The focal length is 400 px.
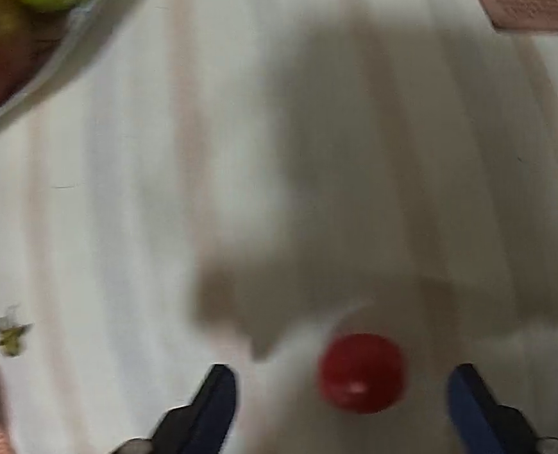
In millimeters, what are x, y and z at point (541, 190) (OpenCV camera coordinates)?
(111, -18, 142)

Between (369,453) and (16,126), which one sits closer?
(369,453)

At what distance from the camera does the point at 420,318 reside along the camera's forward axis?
14.0 centimetres

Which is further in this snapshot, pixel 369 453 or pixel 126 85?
pixel 126 85

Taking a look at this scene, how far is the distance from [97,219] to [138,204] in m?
0.02

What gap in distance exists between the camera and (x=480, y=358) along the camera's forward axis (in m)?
0.14

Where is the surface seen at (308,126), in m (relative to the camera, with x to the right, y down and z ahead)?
(0.011, -0.040, 0.154)

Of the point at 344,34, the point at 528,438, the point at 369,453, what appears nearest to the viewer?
the point at 528,438

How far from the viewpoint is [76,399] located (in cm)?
14.9

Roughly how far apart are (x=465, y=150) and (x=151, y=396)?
0.539 ft

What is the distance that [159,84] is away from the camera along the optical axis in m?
0.16

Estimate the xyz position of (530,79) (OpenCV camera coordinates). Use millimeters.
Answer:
(114, -73, 149)

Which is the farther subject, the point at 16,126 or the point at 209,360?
the point at 16,126

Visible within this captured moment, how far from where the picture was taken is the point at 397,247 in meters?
0.14

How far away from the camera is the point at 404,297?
0.465ft

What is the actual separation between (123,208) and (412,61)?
13.7 cm

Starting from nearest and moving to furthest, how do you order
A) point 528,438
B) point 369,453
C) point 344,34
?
point 528,438 → point 369,453 → point 344,34

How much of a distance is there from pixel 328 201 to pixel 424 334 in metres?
0.06

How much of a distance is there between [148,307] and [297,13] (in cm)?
14.3

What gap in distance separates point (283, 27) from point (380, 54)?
45 millimetres

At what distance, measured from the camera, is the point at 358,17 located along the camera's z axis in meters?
0.16

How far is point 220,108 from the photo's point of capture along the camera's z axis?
15.9cm

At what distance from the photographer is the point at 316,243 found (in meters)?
0.15
